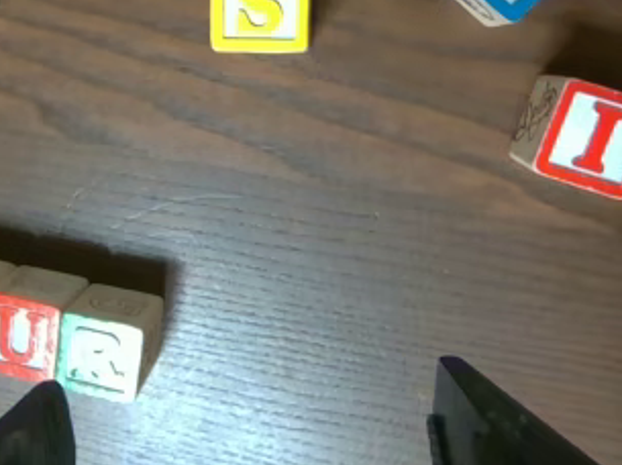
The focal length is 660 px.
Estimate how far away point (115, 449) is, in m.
0.272
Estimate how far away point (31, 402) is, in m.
0.084
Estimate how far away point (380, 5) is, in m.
0.224
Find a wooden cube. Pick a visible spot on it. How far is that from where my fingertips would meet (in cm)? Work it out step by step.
Where the fingertips would meet: pixel (230, 425), depth ≈ 9.5 cm
Wooden cube: pixel (590, 127), depth ≈ 19.4 cm
Forward = object depth − fingertip depth = 19.4 − 9.5 = 9.9 cm
Right of the fingertips ≈ 10.6 cm
Down from the fingertips ≈ -5.1 cm
Total distance = √(forward² + right² + down²) = √(9.9² + 10.6² + (-5.1)²) = 15.4 cm
